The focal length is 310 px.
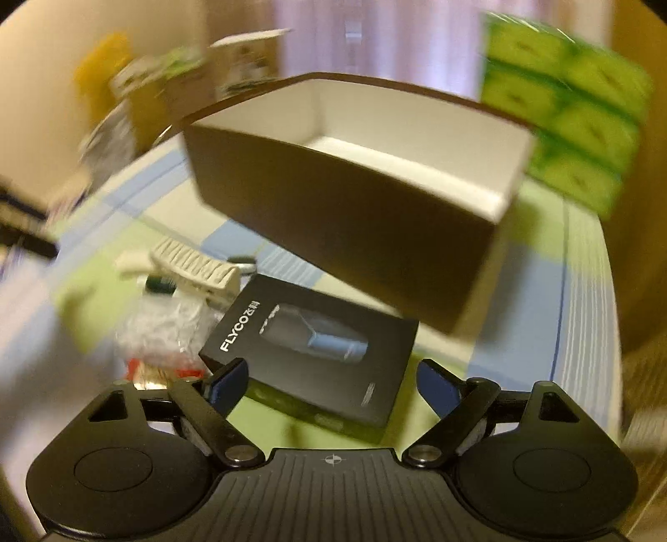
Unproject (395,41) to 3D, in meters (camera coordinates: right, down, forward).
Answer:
(0.276, -1.079, 1.021)

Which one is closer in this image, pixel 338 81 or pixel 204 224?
pixel 204 224

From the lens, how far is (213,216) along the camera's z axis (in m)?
0.35

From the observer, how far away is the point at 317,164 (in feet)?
0.66

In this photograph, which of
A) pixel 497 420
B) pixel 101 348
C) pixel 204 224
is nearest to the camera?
pixel 497 420

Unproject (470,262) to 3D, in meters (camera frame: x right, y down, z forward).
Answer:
(0.083, -0.016, 0.174)

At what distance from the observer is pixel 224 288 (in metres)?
0.23

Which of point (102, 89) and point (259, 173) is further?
point (102, 89)

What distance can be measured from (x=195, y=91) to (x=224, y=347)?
1.31 meters

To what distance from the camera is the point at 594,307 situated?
23.7 cm

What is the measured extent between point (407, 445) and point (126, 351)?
22.3 cm

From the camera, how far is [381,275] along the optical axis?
23.8 cm

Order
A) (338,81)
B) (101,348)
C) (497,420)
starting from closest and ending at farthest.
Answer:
1. (497,420)
2. (101,348)
3. (338,81)

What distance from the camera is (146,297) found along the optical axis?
240 millimetres

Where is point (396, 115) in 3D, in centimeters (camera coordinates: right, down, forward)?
(8.8, -23.8, 37.5)

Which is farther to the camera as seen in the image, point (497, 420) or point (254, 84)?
point (254, 84)

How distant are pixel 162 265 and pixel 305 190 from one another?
0.14 m

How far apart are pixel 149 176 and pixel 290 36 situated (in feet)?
4.24

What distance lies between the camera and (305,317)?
0.20 metres

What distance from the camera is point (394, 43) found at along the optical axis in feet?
3.39

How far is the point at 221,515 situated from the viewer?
3.9 centimetres

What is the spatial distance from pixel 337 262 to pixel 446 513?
232mm

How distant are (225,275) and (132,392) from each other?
0.555 feet
